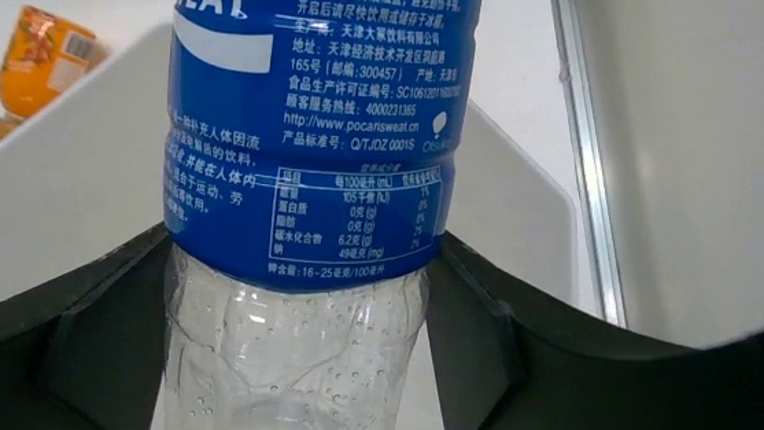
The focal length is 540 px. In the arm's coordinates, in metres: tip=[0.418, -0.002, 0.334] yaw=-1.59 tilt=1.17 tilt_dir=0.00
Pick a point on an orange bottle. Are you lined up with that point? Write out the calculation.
Orange bottle: pixel (48, 52)
Going straight down, the gripper lands at: (302, 236)
Gap right in the picture ≈ -0.234 m
Gap up in the picture ≈ 0.194 m
Picture right, in the arm's axes = (cos(yaw), sin(yaw)) = (cos(-1.59), sin(-1.59)) = (-0.019, -1.000)
Picture up, in the arm's axes = (-sin(yaw), cos(yaw)) = (1.000, -0.019)
Move = gap right * picture right + gap up * picture up = -0.234 * (-0.019, -1.000) + 0.194 * (1.000, -0.019) = (0.198, 0.230) m
New position = tip + move = (0.418, -0.002) + (0.198, 0.230) = (0.616, 0.228) m
Length of the move = sqrt(0.198^2 + 0.230^2) = 0.303 m
Lined up (within 0.02 m)? 0.303 >= 0.02, so no
